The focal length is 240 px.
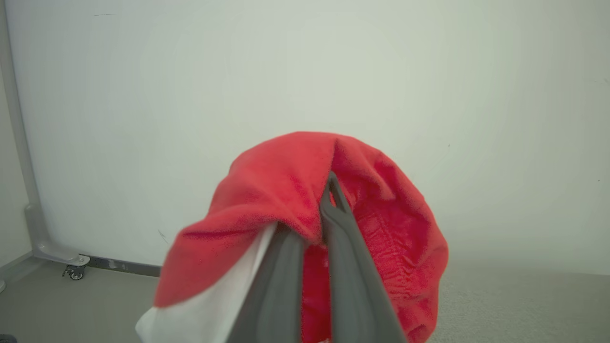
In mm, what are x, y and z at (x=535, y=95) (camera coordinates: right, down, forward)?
(570, -183, 555)

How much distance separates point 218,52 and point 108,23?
0.295m

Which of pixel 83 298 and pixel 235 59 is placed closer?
pixel 235 59

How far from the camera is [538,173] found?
0.625 m

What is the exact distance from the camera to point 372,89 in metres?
0.593

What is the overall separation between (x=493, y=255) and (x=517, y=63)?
567 mm

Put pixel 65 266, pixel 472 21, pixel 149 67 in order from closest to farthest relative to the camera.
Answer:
pixel 472 21, pixel 149 67, pixel 65 266

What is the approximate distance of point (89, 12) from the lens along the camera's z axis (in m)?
0.567

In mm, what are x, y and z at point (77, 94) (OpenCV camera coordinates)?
(-652, -218, 648)

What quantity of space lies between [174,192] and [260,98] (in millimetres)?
404

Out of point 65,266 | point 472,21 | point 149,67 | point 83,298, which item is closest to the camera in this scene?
point 472,21

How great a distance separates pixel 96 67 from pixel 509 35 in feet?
3.403

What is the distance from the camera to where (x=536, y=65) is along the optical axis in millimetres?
529

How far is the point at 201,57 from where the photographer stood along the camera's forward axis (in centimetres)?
59.7

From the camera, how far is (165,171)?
711 millimetres

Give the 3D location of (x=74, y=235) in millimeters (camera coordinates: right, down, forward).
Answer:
(-810, 231, 795)

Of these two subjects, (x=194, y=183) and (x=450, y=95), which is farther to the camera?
(x=194, y=183)

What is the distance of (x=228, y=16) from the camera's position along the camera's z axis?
563 mm

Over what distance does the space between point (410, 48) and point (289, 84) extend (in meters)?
0.306

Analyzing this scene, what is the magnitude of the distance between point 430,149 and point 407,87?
0.175m

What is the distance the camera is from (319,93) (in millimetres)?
610

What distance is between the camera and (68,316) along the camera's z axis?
638mm
